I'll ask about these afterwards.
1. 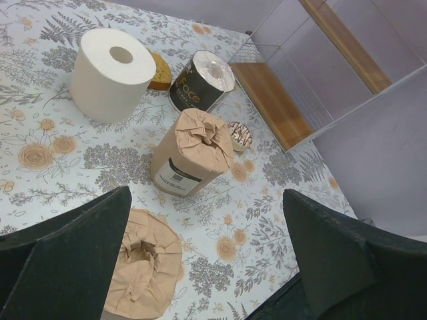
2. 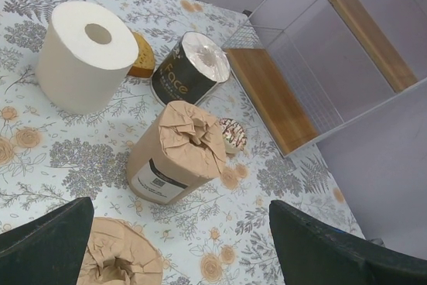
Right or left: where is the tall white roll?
Left

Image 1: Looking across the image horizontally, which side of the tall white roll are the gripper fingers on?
Right

